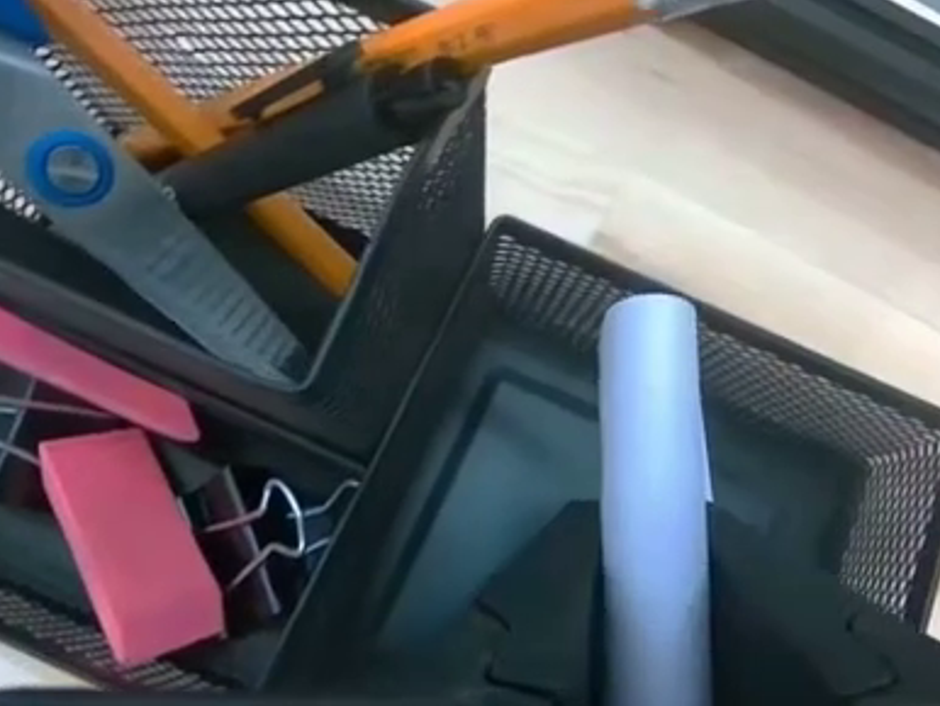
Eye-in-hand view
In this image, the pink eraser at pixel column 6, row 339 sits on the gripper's left.
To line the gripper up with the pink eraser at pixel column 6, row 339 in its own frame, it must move 0.011 m up.
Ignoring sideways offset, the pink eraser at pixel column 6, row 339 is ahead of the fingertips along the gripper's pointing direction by 0.053 m.
